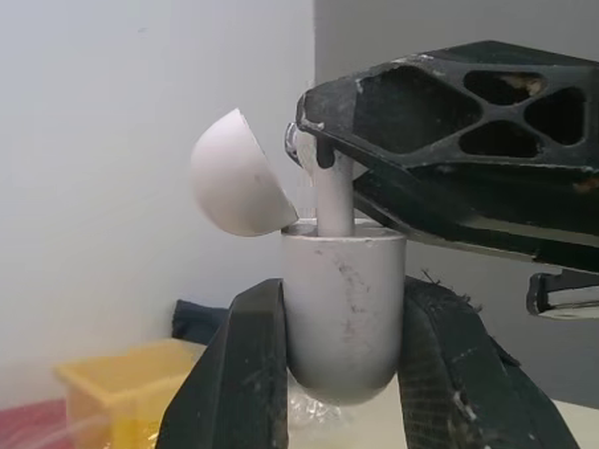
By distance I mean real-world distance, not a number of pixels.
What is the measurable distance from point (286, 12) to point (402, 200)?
35.85 inches

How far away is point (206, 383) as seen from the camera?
66 mm

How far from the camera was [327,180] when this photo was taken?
7.9 centimetres

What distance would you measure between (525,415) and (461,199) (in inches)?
1.17

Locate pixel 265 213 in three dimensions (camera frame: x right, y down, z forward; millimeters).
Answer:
(-6, -2, 84)

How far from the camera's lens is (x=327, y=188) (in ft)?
0.26

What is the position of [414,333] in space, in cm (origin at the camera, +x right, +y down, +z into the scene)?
(1.8, 1.7, 7.9)

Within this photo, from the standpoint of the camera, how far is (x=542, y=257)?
10.1 centimetres

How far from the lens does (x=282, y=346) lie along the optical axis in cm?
7.8

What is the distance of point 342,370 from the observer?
0.08 m

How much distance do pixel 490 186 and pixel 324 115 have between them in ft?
0.08

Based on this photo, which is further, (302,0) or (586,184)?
(302,0)

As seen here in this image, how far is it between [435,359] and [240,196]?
3.8 cm

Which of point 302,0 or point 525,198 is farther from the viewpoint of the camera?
point 302,0

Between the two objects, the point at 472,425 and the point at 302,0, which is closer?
the point at 472,425

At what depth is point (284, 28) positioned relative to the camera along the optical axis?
91.4 cm

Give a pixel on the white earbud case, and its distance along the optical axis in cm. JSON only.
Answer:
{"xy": [342, 337], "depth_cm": 8.0}

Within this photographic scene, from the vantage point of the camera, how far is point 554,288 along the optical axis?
13.2cm
